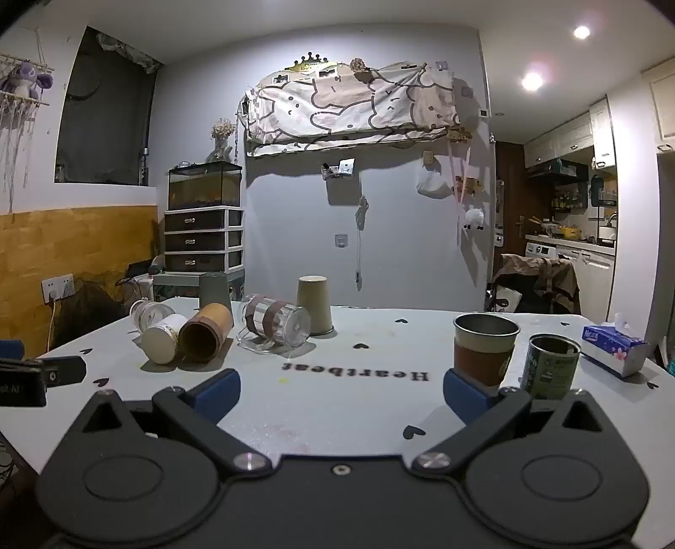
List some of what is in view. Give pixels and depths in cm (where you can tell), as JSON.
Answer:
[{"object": "green printed tin can", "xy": [551, 365], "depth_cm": 29.8}, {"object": "brown sleeve", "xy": [484, 349], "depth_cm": 31.5}, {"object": "blue tissue packet", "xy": [614, 349]}]

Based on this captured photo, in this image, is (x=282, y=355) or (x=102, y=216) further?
(x=102, y=216)

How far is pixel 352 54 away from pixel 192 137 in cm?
88.8

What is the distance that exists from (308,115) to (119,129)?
1006 mm

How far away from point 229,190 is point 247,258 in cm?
33.5

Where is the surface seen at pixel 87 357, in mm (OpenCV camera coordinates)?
(-463, 116, 416)

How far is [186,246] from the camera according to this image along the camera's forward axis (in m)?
1.22

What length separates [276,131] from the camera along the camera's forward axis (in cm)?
123.1

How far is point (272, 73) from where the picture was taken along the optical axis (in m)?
1.21

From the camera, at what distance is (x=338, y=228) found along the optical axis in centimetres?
133.5

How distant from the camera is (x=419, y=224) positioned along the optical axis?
127.4cm

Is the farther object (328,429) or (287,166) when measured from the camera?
(287,166)

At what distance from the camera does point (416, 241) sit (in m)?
1.29

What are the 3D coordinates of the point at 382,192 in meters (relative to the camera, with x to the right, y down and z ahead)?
(0.160, -0.421, 1.270)

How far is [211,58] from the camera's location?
1.22 metres

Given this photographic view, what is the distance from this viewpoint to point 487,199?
3.912 feet

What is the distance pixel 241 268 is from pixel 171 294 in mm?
351

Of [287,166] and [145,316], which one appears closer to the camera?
[145,316]
